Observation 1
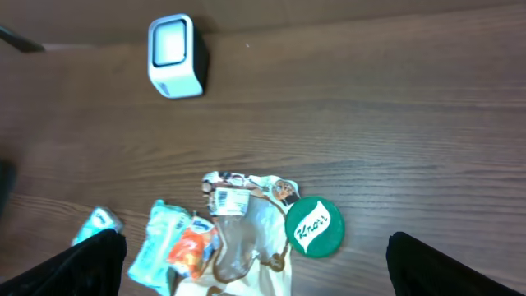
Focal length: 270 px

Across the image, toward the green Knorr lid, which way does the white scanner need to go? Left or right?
right

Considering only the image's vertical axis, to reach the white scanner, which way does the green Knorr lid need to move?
up

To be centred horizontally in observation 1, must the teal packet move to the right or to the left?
right

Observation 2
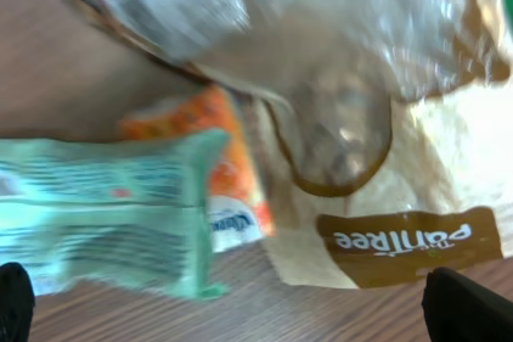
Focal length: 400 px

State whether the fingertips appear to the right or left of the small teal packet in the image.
right

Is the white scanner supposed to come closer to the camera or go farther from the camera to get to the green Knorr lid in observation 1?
closer

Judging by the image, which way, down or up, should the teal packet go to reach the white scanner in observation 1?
up

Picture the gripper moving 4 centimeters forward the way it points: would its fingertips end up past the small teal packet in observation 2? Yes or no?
no

